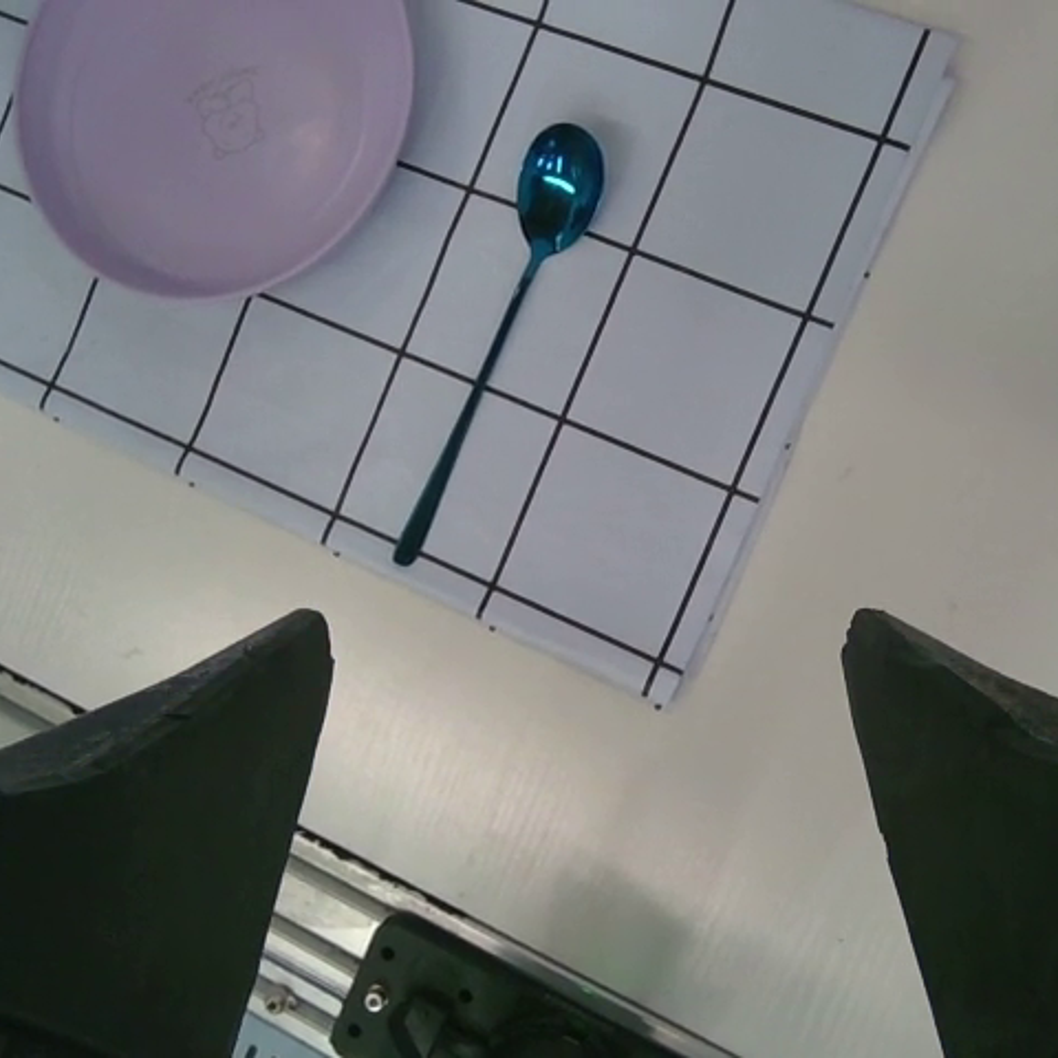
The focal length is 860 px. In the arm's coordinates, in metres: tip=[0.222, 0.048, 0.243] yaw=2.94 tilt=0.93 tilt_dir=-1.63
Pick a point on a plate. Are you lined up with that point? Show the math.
Plate: at (208, 142)
Going straight down, the gripper lands at: (683, 577)
Error right in the image: about -0.229 m
Error up in the image: about 0.209 m
Image right, in the arm's axes = (cos(yaw), sin(yaw)) = (cos(2.94), sin(2.94)) = (-0.980, 0.200)
Image up, in the arm's axes = (-sin(yaw), cos(yaw)) = (-0.200, -0.980)
Move = error right * image right + error up * image up = -0.229 * (-0.980, 0.200) + 0.209 * (-0.200, -0.980) = (0.183, -0.251) m
New position = tip + move = (0.222, 0.048) + (0.183, -0.251) = (0.405, -0.203) m
Length of the move = sqrt(0.183^2 + (-0.251)^2) = 0.311 m
Lined up (within 0.02 m)? 0.311 >= 0.02, so no
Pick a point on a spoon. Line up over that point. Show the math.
Spoon: at (560, 170)
Going straight down, the gripper lands at: (683, 577)
Error right in the image: about -0.048 m
Error up in the image: about 0.172 m
Image right, in the arm's axes = (cos(yaw), sin(yaw)) = (cos(2.94), sin(2.94)) = (-0.980, 0.200)
Image up, in the arm's axes = (-sin(yaw), cos(yaw)) = (-0.200, -0.980)
Move = error right * image right + error up * image up = -0.048 * (-0.980, 0.200) + 0.172 * (-0.200, -0.980) = (0.013, -0.178) m
New position = tip + move = (0.222, 0.048) + (0.013, -0.178) = (0.235, -0.130) m
Length of the move = sqrt(0.013^2 + (-0.178)^2) = 0.178 m
Already lined up (within 0.02 m)? 0.178 >= 0.02, so no
